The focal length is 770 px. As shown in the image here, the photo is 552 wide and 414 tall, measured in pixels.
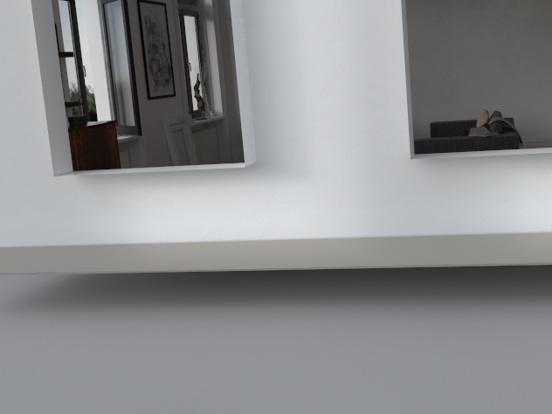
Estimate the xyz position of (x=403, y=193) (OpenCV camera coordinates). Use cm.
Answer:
(100, -11, 600)

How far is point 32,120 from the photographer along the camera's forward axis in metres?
6.76

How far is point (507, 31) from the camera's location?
472 inches

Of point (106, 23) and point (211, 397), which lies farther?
point (106, 23)

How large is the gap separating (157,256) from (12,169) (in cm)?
149

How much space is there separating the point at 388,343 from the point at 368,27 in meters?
2.37

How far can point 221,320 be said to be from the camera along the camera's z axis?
21.3ft

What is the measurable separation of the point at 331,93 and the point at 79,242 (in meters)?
2.58

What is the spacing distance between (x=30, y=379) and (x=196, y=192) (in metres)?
1.91

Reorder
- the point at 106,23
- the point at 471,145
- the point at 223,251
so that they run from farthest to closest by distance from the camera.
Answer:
the point at 106,23 → the point at 471,145 → the point at 223,251

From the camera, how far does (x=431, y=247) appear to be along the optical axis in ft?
19.8

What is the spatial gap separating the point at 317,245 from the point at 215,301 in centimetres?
127

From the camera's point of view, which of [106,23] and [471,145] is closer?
[471,145]

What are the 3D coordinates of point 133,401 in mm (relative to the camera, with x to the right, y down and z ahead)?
(-898, 1229, 5029)

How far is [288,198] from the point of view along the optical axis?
6269 mm

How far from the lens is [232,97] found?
13.4 metres

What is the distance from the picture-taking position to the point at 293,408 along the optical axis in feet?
15.3

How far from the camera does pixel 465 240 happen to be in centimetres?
594

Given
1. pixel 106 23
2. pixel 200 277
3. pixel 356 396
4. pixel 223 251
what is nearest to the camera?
pixel 356 396

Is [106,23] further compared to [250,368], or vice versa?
[106,23]

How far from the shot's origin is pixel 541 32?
11846mm

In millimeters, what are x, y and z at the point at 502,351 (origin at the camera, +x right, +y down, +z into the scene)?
(1542, 985, 5195)

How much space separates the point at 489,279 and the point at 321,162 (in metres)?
1.99
